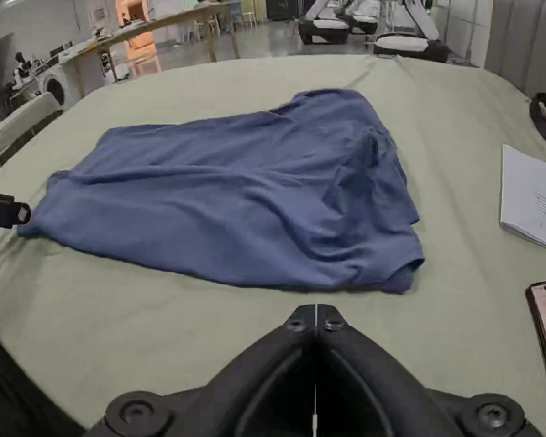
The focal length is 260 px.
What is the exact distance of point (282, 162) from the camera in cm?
34.3

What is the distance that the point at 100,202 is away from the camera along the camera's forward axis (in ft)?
1.22

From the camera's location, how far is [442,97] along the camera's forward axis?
482 mm

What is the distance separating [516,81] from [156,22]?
2201 mm

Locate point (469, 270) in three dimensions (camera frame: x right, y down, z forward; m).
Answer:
(0.193, 0.057, 0.205)

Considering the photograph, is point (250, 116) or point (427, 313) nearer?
point (427, 313)

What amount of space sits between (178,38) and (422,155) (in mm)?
7549

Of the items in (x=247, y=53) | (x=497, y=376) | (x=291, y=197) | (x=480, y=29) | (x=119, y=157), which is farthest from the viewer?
(x=247, y=53)

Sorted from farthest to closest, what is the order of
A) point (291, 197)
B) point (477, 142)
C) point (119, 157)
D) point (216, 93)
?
point (216, 93) → point (119, 157) → point (477, 142) → point (291, 197)

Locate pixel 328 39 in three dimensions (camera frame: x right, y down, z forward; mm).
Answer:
(691, -2476, 2944)

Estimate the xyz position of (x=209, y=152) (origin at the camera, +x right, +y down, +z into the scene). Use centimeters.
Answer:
(-10.4, -10.4, 40.4)

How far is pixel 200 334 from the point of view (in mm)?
215

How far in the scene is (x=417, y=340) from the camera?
0.18 meters

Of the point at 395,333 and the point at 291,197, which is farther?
the point at 291,197

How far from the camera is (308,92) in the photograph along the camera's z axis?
1.553 ft

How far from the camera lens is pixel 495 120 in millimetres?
383

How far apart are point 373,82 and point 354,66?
0.647 feet

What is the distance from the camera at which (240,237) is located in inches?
10.68

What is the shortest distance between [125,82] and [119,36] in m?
1.02

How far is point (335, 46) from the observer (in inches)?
117.69

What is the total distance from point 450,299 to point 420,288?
32 millimetres

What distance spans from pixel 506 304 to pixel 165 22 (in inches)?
89.72

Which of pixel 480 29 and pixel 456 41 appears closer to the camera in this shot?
pixel 480 29
